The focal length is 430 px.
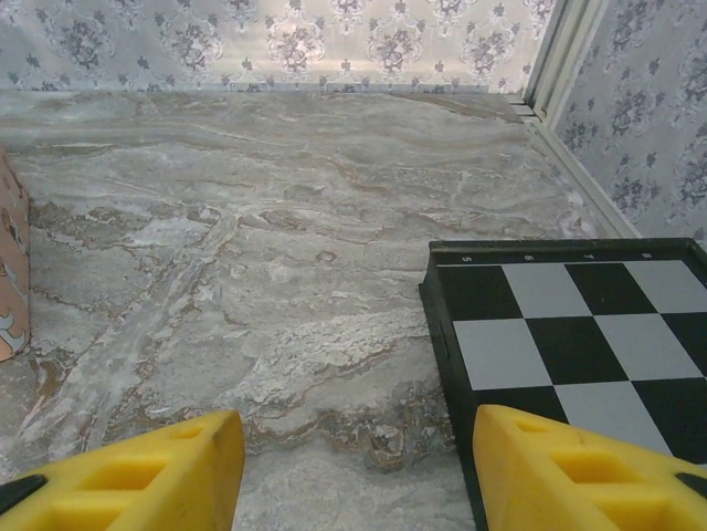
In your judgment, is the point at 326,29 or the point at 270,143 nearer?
the point at 270,143

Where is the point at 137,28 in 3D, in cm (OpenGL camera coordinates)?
(-23.5, 25.6, -46.1)

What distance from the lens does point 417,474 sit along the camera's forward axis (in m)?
0.211

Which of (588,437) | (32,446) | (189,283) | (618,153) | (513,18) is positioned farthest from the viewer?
(513,18)

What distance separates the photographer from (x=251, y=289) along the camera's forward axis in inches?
11.27

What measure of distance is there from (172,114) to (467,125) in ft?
1.015

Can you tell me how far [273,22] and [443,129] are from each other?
22.3 centimetres

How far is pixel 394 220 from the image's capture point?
345mm

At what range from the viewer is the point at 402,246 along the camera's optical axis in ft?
1.066

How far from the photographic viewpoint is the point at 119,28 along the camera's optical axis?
1.504 feet

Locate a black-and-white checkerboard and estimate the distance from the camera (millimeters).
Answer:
(574, 333), 226 millimeters

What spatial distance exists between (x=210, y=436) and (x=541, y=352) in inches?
7.29

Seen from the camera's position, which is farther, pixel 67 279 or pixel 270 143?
pixel 270 143

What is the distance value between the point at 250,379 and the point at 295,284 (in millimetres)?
74

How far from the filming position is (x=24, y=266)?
0.912ft

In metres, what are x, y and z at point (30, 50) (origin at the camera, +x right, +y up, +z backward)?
(-0.352, 0.234, -0.464)

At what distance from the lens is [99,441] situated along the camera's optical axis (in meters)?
0.213

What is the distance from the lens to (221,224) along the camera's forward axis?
32.9cm
